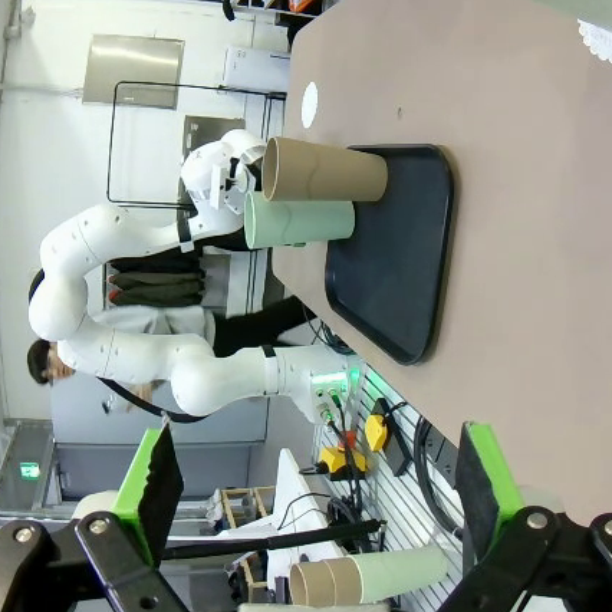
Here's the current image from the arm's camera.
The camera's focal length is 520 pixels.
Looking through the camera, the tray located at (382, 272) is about 70.3 cm away.
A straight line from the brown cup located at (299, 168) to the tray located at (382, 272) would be 18.2 cm long.
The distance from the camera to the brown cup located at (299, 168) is 63.6 cm.
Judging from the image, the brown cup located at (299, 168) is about 16.8 cm long.
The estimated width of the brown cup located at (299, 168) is 7.0 cm.
